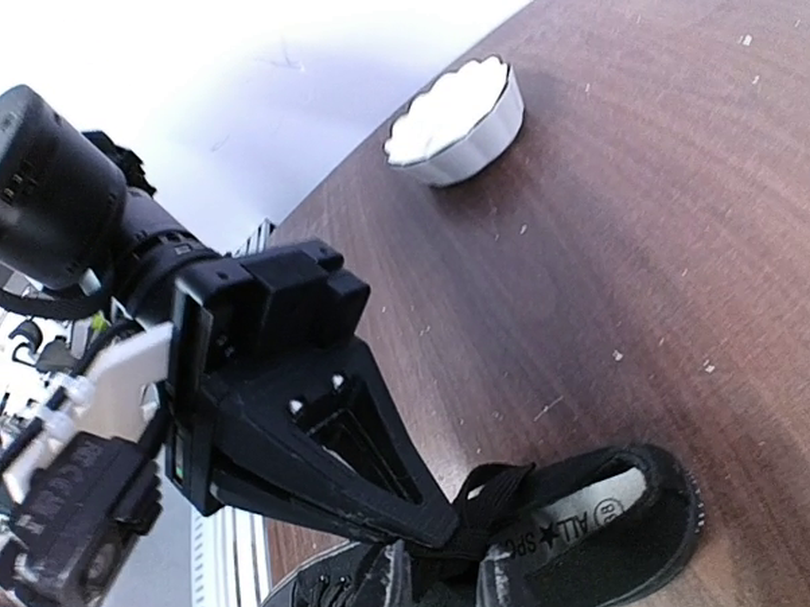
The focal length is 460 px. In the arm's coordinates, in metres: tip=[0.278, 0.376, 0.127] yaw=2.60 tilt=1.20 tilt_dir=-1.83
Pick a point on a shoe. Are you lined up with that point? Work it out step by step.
Shoe: at (588, 552)
Going straight down, the gripper lands at: (548, 581)
Gap right in the picture ~ 0.015 m
Gap up in the picture ~ 0.007 m
Picture right, in the arm's axes = (cos(yaw), sin(yaw)) = (cos(2.60), sin(2.60)) = (-0.857, 0.516)
Picture up, in the arm's axes = (-sin(yaw), cos(yaw)) = (-0.516, -0.857)
Move = gap right * picture right + gap up * picture up = 0.015 * (-0.857, 0.516) + 0.007 * (-0.516, -0.857) = (-0.016, 0.002) m
Target = tip + move = (0.278, 0.376) + (-0.016, 0.002) = (0.262, 0.378) m
Length of the move = sqrt((-0.016)**2 + 0.002**2) = 0.016 m
Lined up (within 0.02 m)? 0.016 < 0.02, so yes
